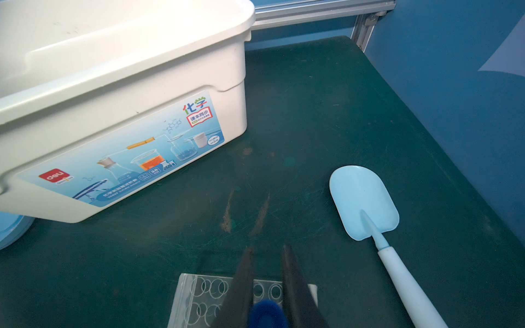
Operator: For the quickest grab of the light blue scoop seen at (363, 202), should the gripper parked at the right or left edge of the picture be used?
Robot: Right
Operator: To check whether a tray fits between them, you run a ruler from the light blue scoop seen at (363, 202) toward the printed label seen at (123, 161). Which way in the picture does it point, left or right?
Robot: Left
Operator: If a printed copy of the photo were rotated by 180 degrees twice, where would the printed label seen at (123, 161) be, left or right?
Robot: Left
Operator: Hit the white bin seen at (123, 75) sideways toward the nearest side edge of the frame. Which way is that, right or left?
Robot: Left
